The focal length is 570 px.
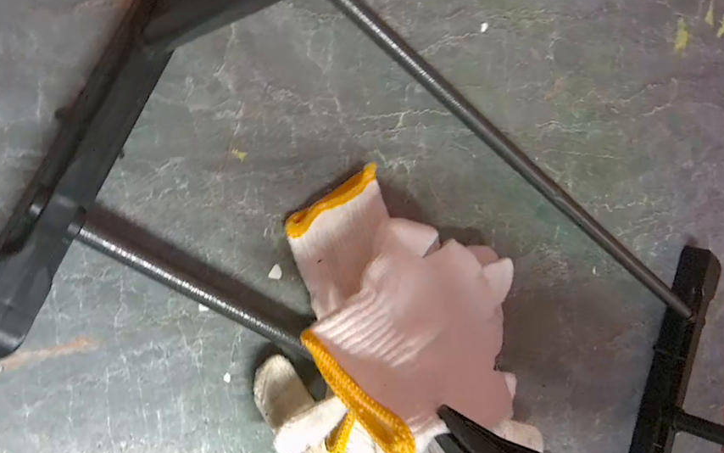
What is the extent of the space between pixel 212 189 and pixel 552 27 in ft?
1.077

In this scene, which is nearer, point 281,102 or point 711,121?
point 281,102

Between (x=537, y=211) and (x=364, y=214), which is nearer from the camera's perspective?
(x=364, y=214)

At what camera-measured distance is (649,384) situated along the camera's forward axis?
24.14 inches

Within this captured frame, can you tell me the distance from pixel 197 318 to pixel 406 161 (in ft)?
0.578

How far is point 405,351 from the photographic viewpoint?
0.351 meters

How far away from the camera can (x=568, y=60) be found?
0.510 m

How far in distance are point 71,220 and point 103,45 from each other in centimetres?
8.7

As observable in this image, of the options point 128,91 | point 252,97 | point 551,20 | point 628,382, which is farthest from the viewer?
point 628,382

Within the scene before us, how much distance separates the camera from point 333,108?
1.192 ft

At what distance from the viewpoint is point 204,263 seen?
31.7cm

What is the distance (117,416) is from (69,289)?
7.0cm

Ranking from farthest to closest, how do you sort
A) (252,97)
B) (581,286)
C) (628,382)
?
1. (628,382)
2. (581,286)
3. (252,97)

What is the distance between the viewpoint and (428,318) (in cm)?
36.1

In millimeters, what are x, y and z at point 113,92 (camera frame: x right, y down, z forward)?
(-119, -60, 253)

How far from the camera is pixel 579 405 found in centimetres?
55.2

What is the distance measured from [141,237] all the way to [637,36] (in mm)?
496

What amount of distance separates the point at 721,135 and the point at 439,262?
47.4 cm

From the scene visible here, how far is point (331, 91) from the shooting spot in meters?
0.361

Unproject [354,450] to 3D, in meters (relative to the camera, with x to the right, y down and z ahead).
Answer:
(-0.008, 0.122, 0.354)

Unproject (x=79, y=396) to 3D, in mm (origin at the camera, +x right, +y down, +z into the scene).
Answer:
(-145, 81, 280)

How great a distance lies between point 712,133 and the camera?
67.1 cm
